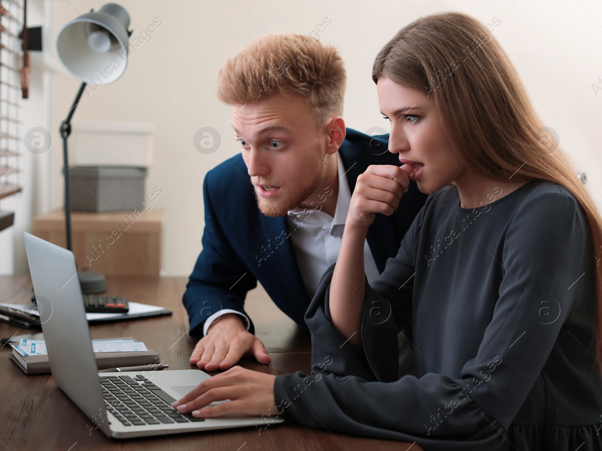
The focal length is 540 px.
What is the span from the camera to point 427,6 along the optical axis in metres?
3.13

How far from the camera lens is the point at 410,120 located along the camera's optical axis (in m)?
0.95

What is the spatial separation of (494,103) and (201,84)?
2320 mm

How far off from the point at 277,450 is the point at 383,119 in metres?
2.74

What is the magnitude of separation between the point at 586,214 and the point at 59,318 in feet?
2.61

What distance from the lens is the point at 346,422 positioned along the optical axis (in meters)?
0.74

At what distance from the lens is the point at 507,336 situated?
0.75m

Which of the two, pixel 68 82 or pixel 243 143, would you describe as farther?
pixel 68 82

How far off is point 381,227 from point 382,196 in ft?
1.18

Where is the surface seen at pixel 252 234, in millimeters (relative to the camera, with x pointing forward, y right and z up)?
(1481, -133, -24)

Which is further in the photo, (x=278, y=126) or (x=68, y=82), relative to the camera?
(x=68, y=82)

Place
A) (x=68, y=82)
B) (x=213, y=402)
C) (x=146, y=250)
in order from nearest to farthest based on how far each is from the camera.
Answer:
(x=213, y=402)
(x=146, y=250)
(x=68, y=82)

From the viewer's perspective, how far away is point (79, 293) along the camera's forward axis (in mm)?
640

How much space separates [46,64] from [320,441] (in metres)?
2.25

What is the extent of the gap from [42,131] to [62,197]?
384 mm

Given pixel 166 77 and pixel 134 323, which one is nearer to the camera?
pixel 134 323

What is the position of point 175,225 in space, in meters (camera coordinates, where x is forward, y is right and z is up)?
(3.12, -0.72, 0.00)

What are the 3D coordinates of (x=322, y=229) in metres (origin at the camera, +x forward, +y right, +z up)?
(1.50, 0.06, -0.01)

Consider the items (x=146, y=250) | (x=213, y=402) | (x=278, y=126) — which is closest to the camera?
(x=213, y=402)

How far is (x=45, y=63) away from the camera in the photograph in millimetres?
2346

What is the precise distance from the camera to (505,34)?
3.12 m

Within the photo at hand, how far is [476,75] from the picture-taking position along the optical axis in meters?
0.91

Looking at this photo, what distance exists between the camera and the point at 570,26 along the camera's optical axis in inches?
123
